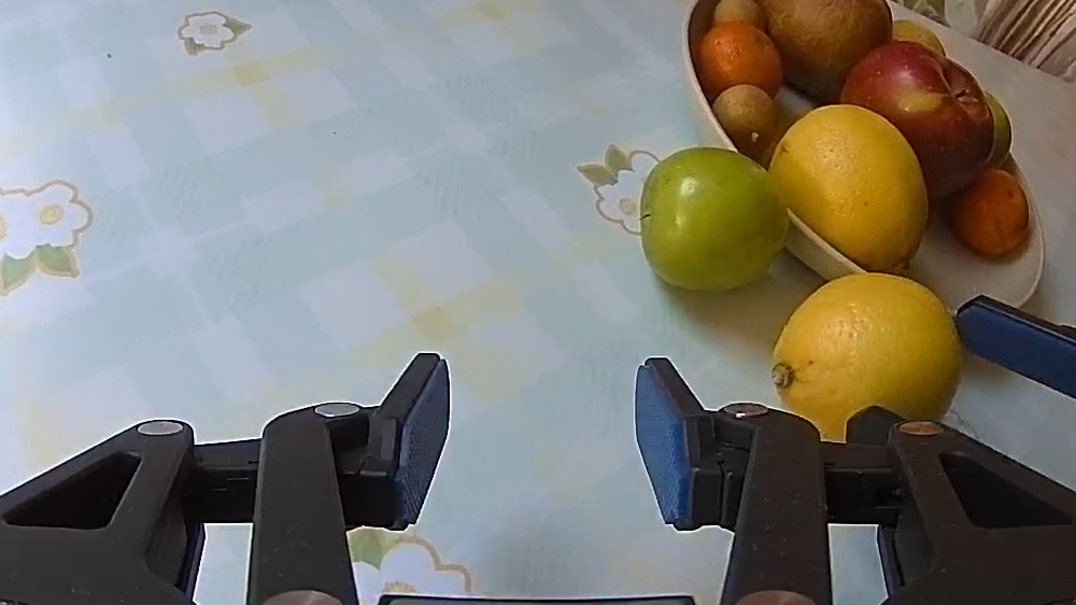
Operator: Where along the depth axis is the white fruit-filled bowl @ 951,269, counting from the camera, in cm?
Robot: 31.5 cm.
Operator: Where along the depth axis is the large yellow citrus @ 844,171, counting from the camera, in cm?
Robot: 25.6 cm.
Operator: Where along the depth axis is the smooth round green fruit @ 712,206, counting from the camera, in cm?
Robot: 23.4 cm.
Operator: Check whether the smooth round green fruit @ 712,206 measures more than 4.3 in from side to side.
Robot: No.
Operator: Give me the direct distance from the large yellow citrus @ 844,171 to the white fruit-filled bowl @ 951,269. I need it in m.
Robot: 0.105 m.
